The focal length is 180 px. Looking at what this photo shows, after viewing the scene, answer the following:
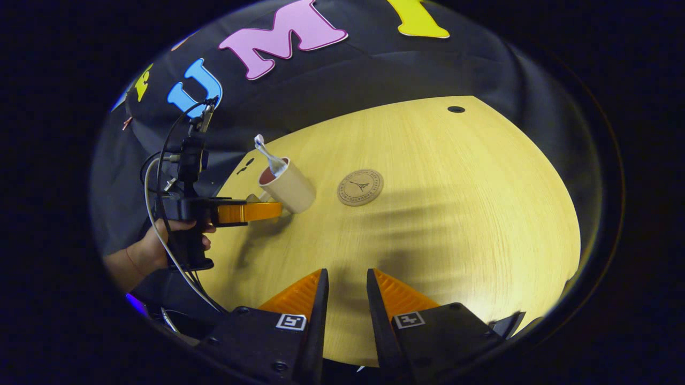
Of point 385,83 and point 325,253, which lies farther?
point 385,83

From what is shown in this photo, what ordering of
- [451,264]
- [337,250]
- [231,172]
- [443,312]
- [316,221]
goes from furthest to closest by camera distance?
1. [231,172]
2. [316,221]
3. [337,250]
4. [451,264]
5. [443,312]

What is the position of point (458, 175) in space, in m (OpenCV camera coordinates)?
(0.187, -0.040, 0.231)

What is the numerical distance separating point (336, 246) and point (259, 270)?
172 millimetres

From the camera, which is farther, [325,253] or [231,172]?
[231,172]

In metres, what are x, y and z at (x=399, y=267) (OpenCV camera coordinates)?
(0.069, 0.098, 0.188)

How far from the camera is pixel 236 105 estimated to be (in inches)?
19.35

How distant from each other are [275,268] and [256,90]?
63.2 centimetres

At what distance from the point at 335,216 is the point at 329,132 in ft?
1.184

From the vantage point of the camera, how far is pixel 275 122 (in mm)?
607

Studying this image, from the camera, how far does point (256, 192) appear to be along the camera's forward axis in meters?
0.478

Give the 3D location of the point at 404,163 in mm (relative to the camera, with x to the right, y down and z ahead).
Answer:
(114, -70, 298)

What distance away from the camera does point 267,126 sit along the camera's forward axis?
0.626 m

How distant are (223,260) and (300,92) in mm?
631

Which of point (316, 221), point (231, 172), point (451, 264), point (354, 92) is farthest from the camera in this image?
point (231, 172)

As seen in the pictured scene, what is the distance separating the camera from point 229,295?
10.04 inches

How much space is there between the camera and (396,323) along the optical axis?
0.062 m

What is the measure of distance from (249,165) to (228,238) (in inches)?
16.38

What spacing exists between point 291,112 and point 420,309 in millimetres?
703

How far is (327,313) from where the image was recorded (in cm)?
17.9

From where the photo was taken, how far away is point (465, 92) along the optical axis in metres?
0.364

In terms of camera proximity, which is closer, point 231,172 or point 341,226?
point 341,226

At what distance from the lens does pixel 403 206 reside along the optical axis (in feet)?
0.801
